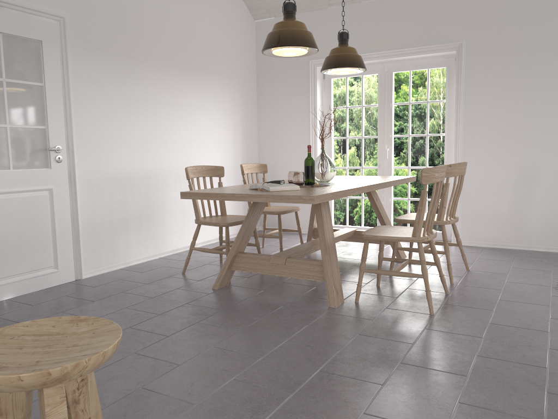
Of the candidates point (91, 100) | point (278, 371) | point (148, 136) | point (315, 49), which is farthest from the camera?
point (148, 136)

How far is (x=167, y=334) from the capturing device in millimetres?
2704

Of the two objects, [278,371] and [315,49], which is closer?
[278,371]

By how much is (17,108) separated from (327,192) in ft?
7.56

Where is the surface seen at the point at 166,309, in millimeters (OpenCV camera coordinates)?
(-733, 648, 3147)

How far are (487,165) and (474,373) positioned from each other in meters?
3.21

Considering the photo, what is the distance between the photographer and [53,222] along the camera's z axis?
3725 mm

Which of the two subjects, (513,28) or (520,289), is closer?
(520,289)

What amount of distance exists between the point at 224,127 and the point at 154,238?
1.62 m

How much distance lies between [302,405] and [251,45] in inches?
195

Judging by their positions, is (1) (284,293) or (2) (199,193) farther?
(1) (284,293)

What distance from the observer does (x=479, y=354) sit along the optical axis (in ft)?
7.75

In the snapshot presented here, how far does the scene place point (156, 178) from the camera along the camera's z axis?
465 cm

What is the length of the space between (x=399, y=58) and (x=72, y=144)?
3.49 meters

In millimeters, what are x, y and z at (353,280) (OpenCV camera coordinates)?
(585, 551, 3774)

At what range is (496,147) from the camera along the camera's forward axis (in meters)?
4.82

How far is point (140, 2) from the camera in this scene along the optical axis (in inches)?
173

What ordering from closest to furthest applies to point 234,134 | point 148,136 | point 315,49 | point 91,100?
point 315,49
point 91,100
point 148,136
point 234,134

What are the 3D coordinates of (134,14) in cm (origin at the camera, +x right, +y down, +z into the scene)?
(-130, -175, 433)

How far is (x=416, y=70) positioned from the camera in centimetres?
532

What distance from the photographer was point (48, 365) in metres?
1.22

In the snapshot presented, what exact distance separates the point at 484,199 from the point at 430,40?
68.2 inches

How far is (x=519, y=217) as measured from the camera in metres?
4.79
